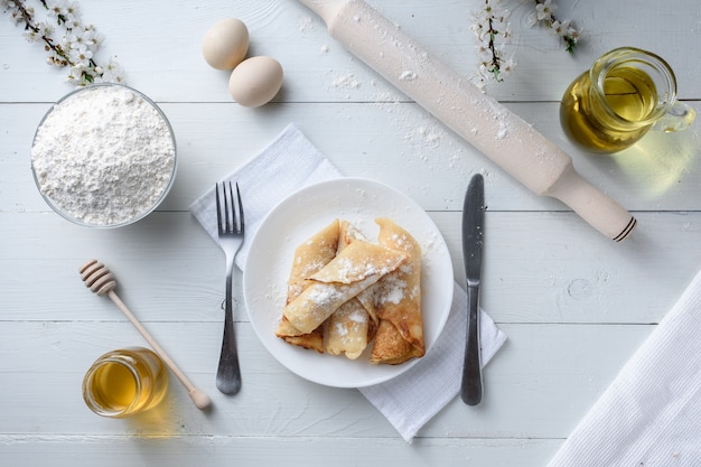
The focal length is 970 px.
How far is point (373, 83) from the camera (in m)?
0.927
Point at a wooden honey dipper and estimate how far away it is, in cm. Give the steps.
Position in the image: (106, 287)
Edge pixels: (85, 263), (207, 407)
Size in pixels = sqrt((207 - 85)^2 + (407 - 263)^2) = 189 px
Actual size: about 17.7 cm
Distance from the camera = focal length * actual size / size in pixels = 970 * 17.7 / 189 = 90.8 cm
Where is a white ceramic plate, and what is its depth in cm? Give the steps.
Position in the image: (306, 225)
Edge pixels: (259, 337), (420, 207)
Size in pixels = sqrt((420 - 259)^2 + (337 - 207)^2) = 207 px
Actual size: about 19.0 cm
Distance from the camera = focal length * actual size / size in pixels = 970 * 19.0 / 207 = 89.0 cm
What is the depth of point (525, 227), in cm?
91.5
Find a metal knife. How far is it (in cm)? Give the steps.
Position in the image: (471, 288)
Edge pixels: (471, 404), (474, 176)
Size in pixels = sqrt((474 - 471)^2 + (404 - 176)^2) = 228 px
Actual size: about 21.2 cm
Distance from the camera = focal length * actual size / size in pixels = 970 * 21.2 / 228 = 90.2 cm
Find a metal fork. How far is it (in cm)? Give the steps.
Position in the image: (231, 249)
Edge pixels: (229, 184), (229, 392)
Size in pixels = 392 - 184 = 208 px
Actual size: about 19.5 cm
Distance from the camera = focal length * actual size / size in pixels = 970 * 19.5 / 208 = 90.9 cm
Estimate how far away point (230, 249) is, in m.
0.906
